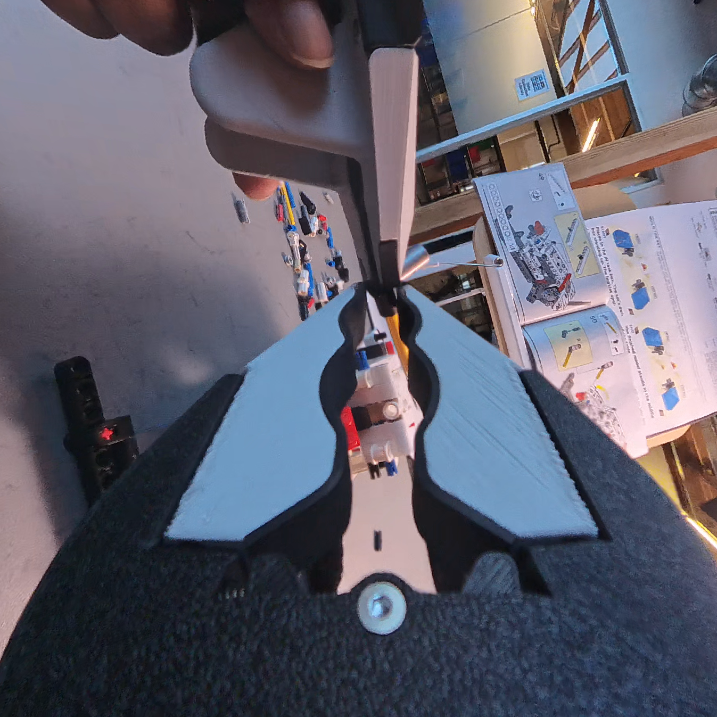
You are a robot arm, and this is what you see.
### camera to the surface at column 553, row 527 distance pls
A: 35 cm B: 11 cm C: 20 cm D: 6 cm
D

### what depth is the surface at column 599, row 175 at
A: 145 cm B: 235 cm
B

### depth from camera for the black beam at column 88, row 423
A: 26 cm B: 15 cm
B

### How long would a straight line from the surface at column 264, row 554 to the black beam at column 88, row 423 be?
A: 11 cm B: 21 cm C: 3 cm D: 6 cm
A

### At what distance from the camera does the open instruction booklet at column 594, row 308 appear?
A: 98 cm B: 52 cm
B

### does the surface at column 171, row 143 sit closer to the lens than the surface at column 223, row 72 does
A: Yes B: No
B

### Calculate the distance from the surface at column 171, row 143 to the open instruction booklet at column 594, row 308.
A: 23 cm B: 222 cm C: 49 cm D: 104 cm
C

